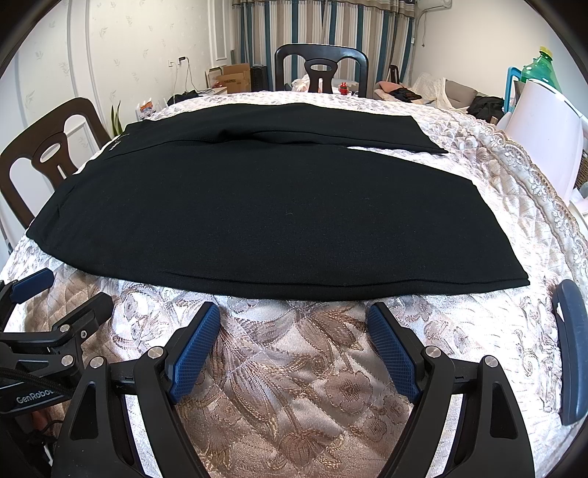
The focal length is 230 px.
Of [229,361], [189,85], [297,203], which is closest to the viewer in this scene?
[229,361]

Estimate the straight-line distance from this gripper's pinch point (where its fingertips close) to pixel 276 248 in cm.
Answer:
4.0

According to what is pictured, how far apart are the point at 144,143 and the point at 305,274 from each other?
1.062 ft

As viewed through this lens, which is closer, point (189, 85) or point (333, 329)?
point (333, 329)

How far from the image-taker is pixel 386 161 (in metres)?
0.224

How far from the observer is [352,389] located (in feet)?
0.299

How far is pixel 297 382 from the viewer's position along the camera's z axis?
94mm

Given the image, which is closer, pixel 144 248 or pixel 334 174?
pixel 144 248

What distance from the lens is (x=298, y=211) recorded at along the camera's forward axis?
16.6 cm

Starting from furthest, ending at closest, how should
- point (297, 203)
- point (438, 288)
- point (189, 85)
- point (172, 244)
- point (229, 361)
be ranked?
point (189, 85) → point (297, 203) → point (172, 244) → point (438, 288) → point (229, 361)

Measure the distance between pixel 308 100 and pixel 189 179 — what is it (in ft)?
1.255

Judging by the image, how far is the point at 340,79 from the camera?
116.69 inches

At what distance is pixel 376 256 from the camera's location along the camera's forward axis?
0.138 m

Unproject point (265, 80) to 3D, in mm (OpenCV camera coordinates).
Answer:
(-425, -2672, 2916)

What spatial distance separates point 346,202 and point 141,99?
2.136m

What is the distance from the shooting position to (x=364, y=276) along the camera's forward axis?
0.129 meters

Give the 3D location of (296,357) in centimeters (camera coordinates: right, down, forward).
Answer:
(0.2, 5.4, 10.3)

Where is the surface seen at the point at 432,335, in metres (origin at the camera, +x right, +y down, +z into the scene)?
(0.080, 0.050, 0.106)

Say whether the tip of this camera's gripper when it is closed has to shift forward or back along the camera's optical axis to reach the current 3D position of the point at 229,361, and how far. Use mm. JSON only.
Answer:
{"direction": "back", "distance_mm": 29}

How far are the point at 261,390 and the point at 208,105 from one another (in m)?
0.578

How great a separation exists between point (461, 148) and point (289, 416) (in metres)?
0.431

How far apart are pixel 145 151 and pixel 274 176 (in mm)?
206

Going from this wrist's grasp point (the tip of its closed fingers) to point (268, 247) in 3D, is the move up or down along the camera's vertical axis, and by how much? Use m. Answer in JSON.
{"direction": "up", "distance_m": 0.037}

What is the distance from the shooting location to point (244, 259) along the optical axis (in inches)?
5.39

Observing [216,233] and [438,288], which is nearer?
[438,288]

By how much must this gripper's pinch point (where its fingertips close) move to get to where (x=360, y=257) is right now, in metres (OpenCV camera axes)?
(0.041, -0.030, 0.009)

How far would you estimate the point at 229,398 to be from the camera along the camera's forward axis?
0.088 m
